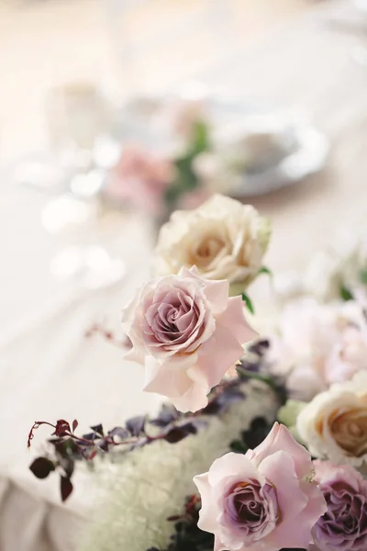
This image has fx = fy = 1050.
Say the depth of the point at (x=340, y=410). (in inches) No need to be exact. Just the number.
27
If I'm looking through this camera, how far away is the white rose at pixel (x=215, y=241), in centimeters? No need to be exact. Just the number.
75
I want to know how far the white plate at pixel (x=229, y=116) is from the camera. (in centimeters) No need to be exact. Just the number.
165
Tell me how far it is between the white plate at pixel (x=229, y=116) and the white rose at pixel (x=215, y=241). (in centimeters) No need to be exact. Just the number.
92
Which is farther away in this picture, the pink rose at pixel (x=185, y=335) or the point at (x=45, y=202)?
point at (x=45, y=202)
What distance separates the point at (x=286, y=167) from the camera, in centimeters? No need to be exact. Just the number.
143
